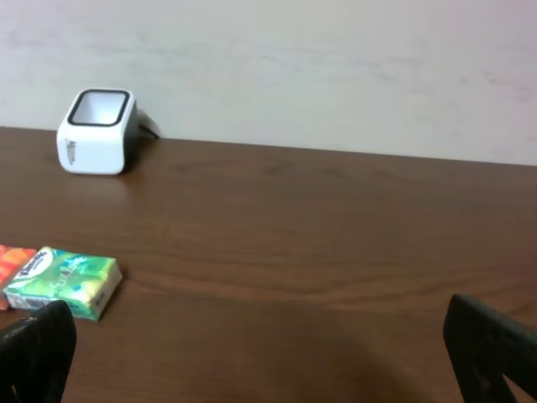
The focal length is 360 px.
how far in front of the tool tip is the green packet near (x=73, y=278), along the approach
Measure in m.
0.162

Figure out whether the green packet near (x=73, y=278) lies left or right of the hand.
left

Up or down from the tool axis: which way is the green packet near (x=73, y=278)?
down

